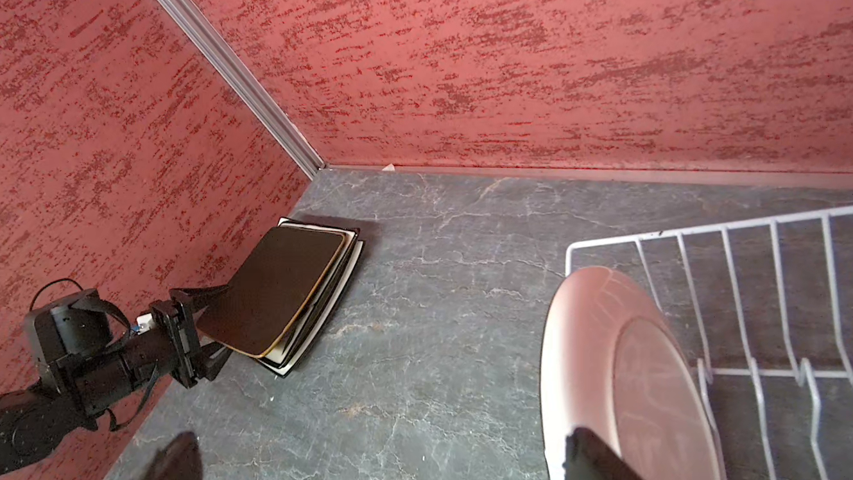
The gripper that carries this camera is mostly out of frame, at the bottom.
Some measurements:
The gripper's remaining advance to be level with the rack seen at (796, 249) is 24.7 centimetres.
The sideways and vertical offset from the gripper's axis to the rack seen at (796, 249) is 35.8 centimetres right and 10.4 centimetres down.
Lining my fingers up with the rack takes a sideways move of 35.8 centimetres right.
